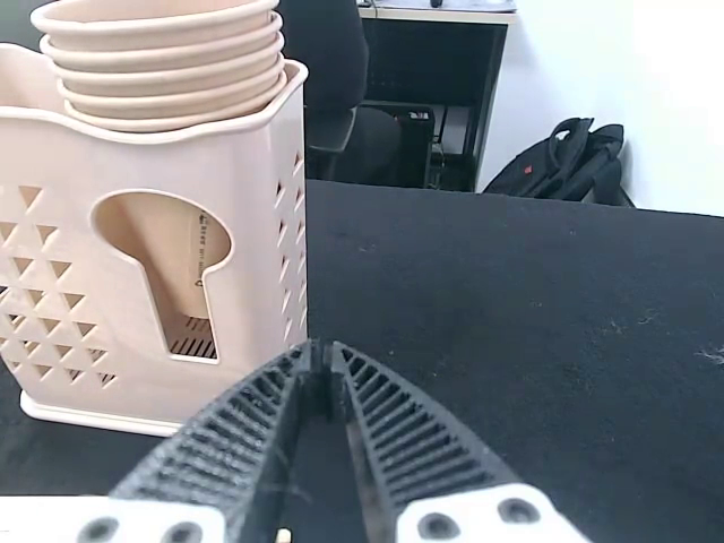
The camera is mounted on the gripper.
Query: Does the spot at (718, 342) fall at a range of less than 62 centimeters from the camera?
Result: yes
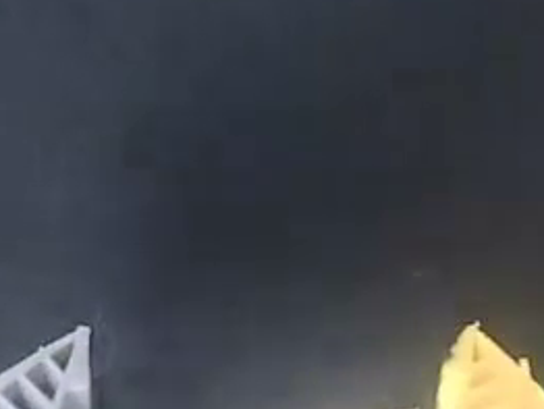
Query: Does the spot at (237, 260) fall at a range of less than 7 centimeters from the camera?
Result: no
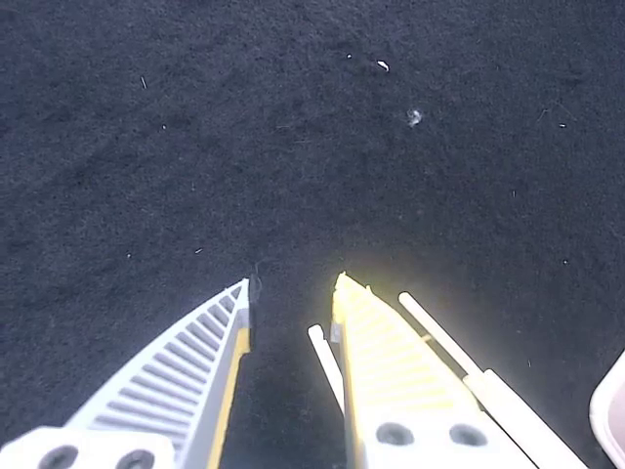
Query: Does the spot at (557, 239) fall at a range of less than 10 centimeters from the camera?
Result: no
